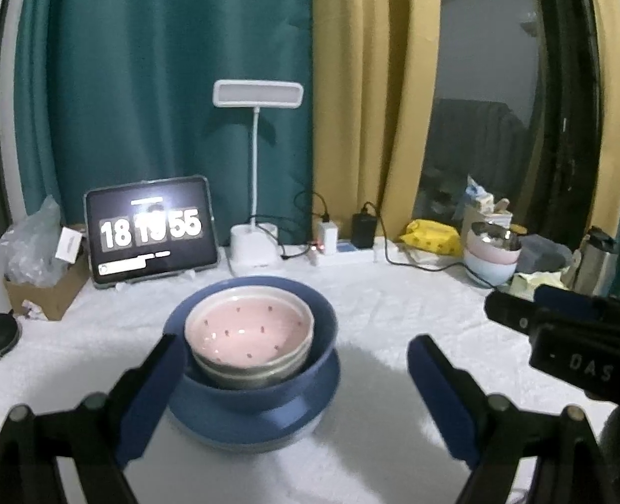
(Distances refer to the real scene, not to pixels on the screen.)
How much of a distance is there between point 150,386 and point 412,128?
2.068 ft

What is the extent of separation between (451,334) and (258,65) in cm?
58.3

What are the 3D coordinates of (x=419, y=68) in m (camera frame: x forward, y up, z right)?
(0.502, 0.363, 0.221)

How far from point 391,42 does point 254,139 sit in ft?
1.179

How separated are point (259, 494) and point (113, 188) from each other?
53.7 centimetres

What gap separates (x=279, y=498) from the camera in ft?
0.670

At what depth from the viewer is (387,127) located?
616 millimetres

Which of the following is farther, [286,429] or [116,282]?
[116,282]

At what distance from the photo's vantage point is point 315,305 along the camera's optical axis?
12.23 inches

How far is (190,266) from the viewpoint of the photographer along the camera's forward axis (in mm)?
539

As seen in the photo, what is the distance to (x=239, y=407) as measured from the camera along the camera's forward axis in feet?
0.799

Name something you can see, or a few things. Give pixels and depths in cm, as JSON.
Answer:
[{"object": "cardboard box", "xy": [40, 293], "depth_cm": 33.6}, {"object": "pink spotted bowl", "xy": [248, 327], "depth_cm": 33.2}, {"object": "blue bowl", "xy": [321, 333], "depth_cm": 28.3}, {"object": "blue plate", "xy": [245, 423], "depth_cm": 25.5}]

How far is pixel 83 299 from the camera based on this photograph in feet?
1.410

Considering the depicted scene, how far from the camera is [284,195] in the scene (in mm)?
665

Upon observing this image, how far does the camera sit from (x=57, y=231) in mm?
379

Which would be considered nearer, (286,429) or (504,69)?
(286,429)

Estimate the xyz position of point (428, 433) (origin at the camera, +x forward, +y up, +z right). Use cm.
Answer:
(27.1, -19.4, 13.0)

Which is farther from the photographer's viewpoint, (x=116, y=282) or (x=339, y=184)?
(x=339, y=184)
